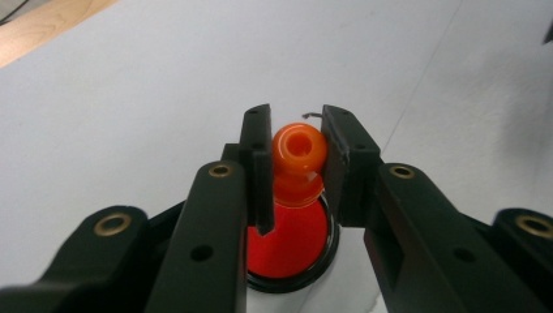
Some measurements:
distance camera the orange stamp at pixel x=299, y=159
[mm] I'd estimate 101 mm.
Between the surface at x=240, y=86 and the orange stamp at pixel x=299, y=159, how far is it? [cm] About 13.7 cm.
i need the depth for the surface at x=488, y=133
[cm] Somewhere near 20.2 cm.
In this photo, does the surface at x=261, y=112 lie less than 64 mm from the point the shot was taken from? no
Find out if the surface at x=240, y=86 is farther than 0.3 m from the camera no
